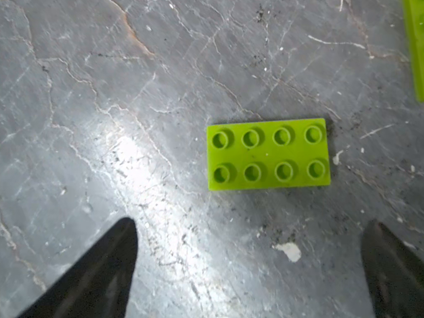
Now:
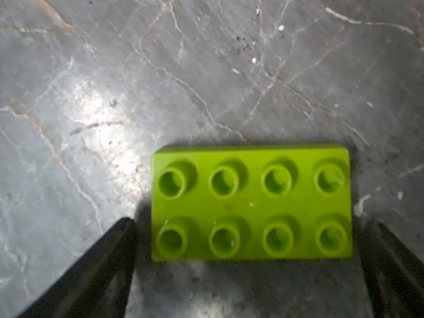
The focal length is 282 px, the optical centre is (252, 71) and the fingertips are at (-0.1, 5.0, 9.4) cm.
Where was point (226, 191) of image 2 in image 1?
[252, 144]
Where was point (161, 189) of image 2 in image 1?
[213, 144]
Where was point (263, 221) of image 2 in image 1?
[274, 163]
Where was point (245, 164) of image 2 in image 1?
[262, 129]
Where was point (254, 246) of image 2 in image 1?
[270, 177]
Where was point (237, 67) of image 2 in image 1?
[255, 73]
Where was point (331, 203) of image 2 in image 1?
[315, 149]
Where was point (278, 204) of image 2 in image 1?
[283, 152]
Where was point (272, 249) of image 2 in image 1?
[281, 178]
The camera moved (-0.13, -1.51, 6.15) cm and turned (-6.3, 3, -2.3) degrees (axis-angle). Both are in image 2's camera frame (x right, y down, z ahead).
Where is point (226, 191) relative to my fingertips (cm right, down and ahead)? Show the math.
In image 1: (252, 144)
Lens distortion: small
With the camera's turn undone = (252, 144) rotated by (6.3, -3, 2.3) degrees = (235, 111)
Shift in y = 111 − 191 = -80 px
Pixels from centre = 111 − 71 = 40 px
Depth = (focal length × move down − pixels from centre × move ahead) ÷ shift = (282 × (-1.51) − 40 × 6.15) ÷ (-80) = (-425.82 − 246) ÷ (-80) = -671.82 ÷ (-80) = 8.4 cm
Right of the camera ≈ -0.8 cm
Down from the camera ≈ 3.4 cm
Offset = (right, down, depth) − fingertips = (-0.8, 3.4, 8.4) − (-0.1, 5.0, 9.4) = (-0.7, -1.6, -1.0) cm
If I closed now, would that point be between the fingertips? no
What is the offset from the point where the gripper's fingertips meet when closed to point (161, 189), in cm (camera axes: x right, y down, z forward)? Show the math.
In image 1: (213, 144)
Lens distortion: small
With the camera's turn undone = (213, 144) rotated by (6.3, -3, 2.3) degrees = (197, 110)
Shift in y = 110 − 189 = -79 px
Pixels from centre = 110 − 71 = 39 px
Depth = (focal length × move down − pixels from centre × move ahead) ÷ shift = (282 × (-1.51) − 39 × 6.15) ÷ (-79) = (-425.82 − 239.85) ÷ (-79) = -665.67 ÷ (-79) = 8.4 cm
Right of the camera ≈ -2.7 cm
Down from the camera ≈ 3.3 cm
Offset = (right, down, depth) − fingertips = (-2.7, 3.3, 8.4) − (-0.1, 5.0, 9.4) = (-2.6, -1.7, -1.0) cm
If I closed now, would that point be between the fingertips? no
